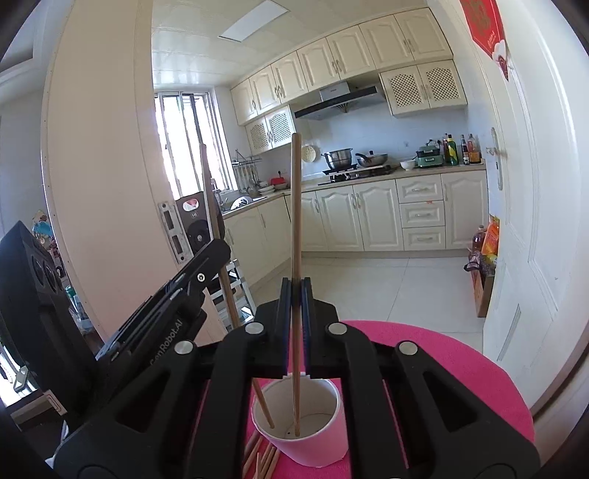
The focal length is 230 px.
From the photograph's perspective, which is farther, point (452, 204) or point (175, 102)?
point (175, 102)

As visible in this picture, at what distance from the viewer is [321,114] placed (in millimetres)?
2168

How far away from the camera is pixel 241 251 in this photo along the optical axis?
1.955 metres

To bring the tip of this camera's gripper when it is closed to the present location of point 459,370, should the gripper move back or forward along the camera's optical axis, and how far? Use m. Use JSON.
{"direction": "forward", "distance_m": 0.070}

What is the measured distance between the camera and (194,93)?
2.275m

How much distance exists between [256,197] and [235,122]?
1016 millimetres

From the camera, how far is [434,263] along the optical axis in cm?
165.7

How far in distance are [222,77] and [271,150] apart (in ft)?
3.888

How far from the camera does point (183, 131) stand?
2.245 meters

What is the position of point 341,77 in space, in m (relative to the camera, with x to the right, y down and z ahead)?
(0.428, -1.407, 1.777)

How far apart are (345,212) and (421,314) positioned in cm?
119.7

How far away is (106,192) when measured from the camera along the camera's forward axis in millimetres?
321

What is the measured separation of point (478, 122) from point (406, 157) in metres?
0.892

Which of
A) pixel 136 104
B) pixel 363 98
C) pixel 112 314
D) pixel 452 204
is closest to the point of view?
pixel 112 314

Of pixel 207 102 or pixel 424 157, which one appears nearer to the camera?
pixel 424 157

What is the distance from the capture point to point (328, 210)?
7.258 ft

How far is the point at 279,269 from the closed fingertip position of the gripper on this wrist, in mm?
2257

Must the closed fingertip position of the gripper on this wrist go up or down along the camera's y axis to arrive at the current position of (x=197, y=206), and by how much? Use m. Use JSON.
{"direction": "up", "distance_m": 0.118}

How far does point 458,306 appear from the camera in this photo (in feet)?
3.619

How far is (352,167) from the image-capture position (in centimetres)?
220.6

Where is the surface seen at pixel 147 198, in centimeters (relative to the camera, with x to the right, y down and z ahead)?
(-30.9, -5.9, 39.7)

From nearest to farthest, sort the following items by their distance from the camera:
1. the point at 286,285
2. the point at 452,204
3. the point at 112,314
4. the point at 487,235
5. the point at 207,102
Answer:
the point at 286,285
the point at 112,314
the point at 487,235
the point at 452,204
the point at 207,102

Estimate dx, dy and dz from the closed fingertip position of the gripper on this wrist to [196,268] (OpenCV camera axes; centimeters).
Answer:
(-6.4, -1.0, 0.3)

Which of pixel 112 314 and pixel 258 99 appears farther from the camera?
pixel 258 99

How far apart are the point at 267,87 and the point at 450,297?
8.762 ft

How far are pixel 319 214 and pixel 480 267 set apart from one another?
5.229ft

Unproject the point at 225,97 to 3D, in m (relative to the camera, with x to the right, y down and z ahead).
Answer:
(-0.902, -1.653, 2.483)
